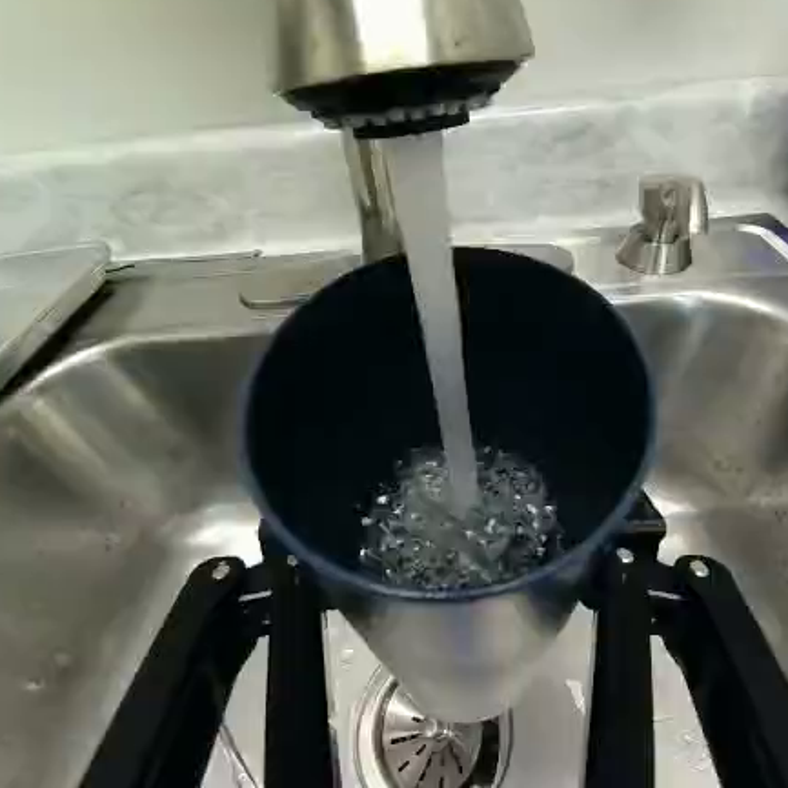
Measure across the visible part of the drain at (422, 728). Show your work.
True size ≈ 10.9 cm
Edge pixels: (355, 728), (508, 728)
Apparent size = 508 − 355 = 153 px
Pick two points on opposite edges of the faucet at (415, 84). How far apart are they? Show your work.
True size ≈ 4.1 cm
Edge pixels: (275, 88), (503, 83)
Apparent size = √((503 − 275)² + (88 − 83)²) = 228 px
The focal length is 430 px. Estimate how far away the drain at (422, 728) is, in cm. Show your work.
Depth = focal length × true size / apparent size = 430 × 10.9 / 153 = 30.6 cm
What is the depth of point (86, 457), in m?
0.29
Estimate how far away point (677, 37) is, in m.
0.32
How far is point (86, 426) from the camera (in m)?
0.30
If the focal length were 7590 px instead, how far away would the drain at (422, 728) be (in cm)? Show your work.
Depth = focal length × true size / apparent size = 7590 × 10.9 / 153 = 540.7 cm
